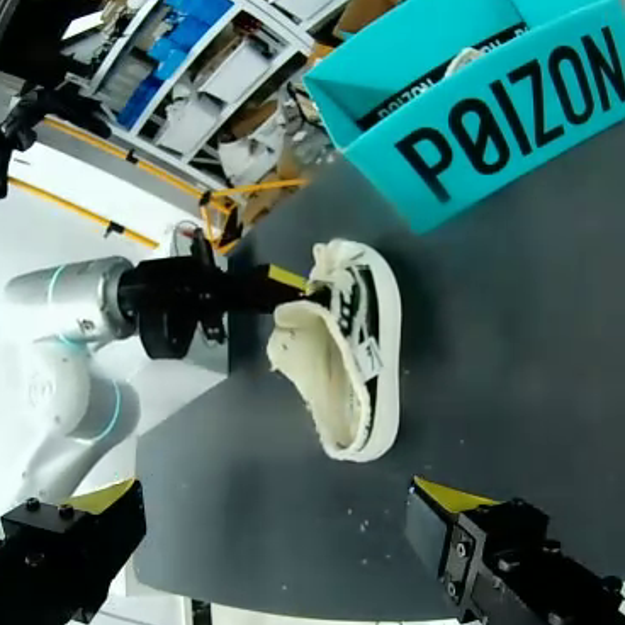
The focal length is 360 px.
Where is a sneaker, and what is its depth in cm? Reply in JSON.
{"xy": [318, 347], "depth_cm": 36.9}
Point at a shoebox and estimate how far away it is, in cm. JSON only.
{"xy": [435, 136], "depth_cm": 27.0}
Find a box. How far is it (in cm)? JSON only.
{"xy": [238, 63], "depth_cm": 151.9}
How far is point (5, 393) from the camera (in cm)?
127.6
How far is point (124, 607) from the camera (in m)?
1.309
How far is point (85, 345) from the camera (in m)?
0.373
